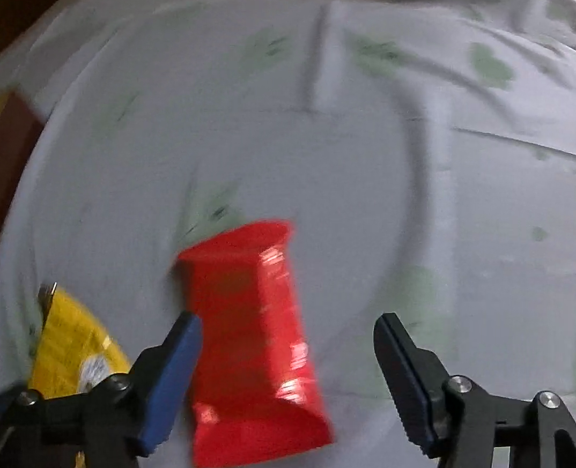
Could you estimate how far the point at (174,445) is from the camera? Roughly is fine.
About 13 cm.
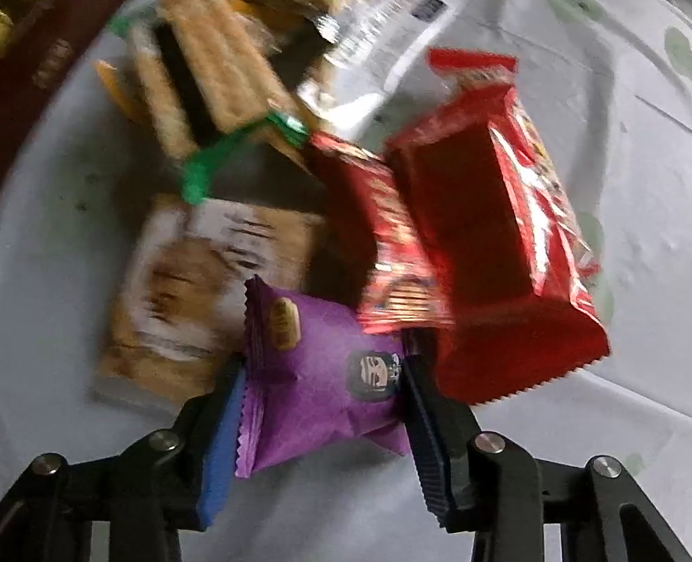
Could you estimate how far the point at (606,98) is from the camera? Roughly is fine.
About 18 cm.
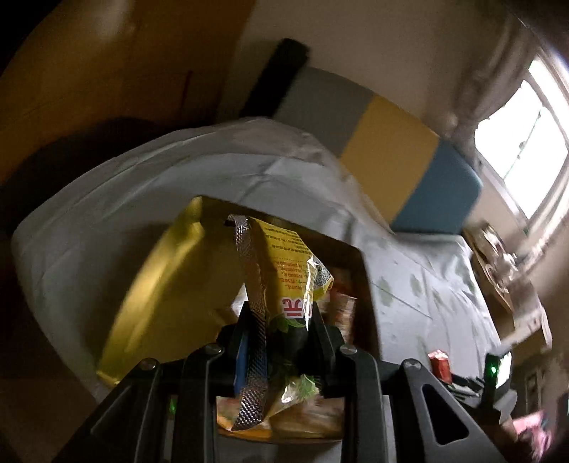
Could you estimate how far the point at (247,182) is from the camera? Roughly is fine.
About 45 cm.
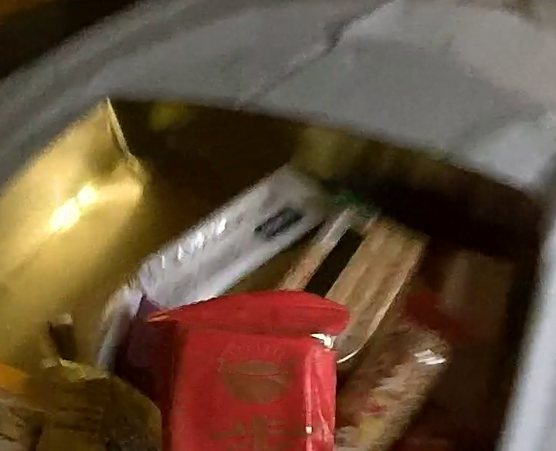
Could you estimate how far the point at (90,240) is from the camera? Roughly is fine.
About 28 cm.
